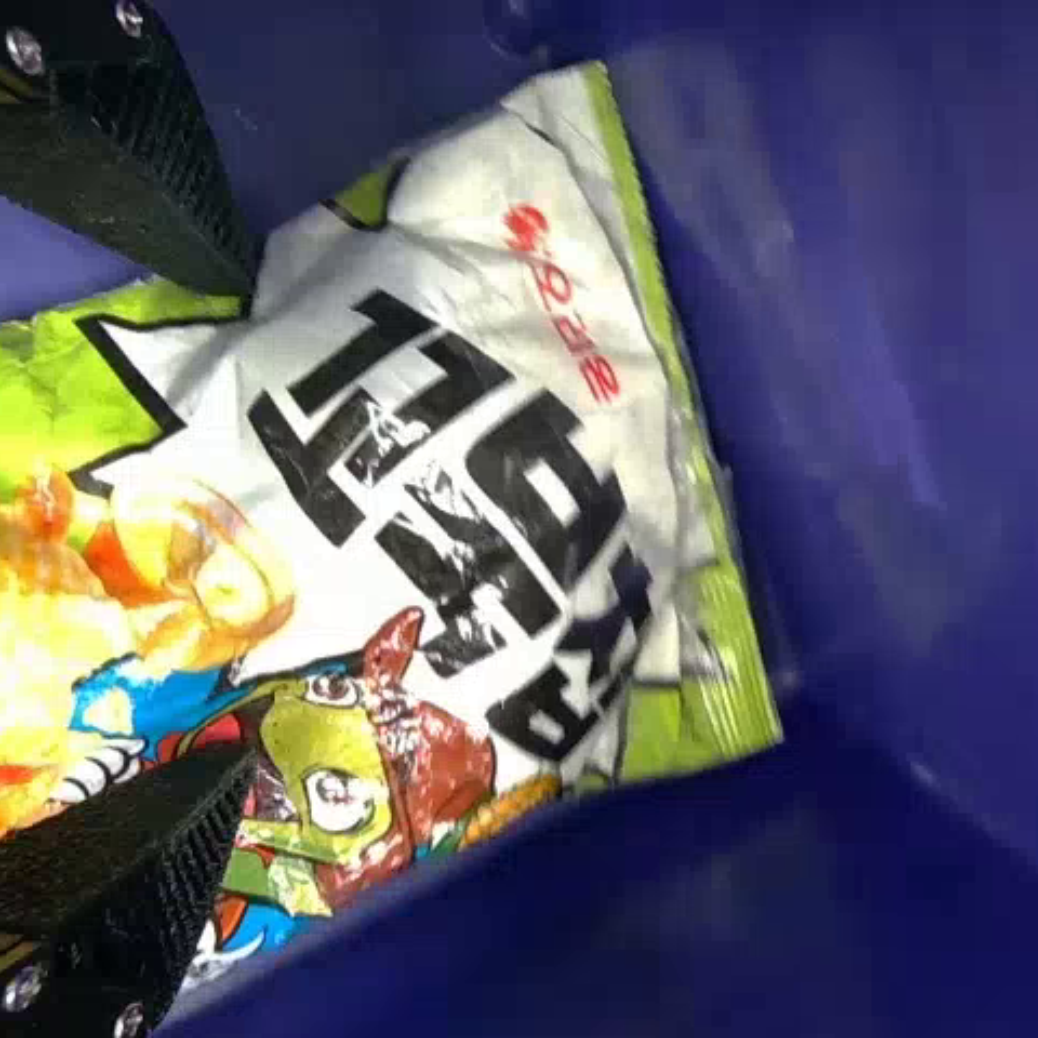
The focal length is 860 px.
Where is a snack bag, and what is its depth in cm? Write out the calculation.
Location: (386, 517)
Opposite edges: (52, 662), (691, 396)
Size in pixels = √((691 − 52)² + (662 − 396)²) = 692 px
Physical size ≈ 14.1 cm
Depth = focal length × physical size ÷ size in pixels = 860 × 14.1 ÷ 692 = 17.5 cm
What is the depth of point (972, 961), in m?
0.165
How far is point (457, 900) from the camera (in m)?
0.223
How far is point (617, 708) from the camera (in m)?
0.203
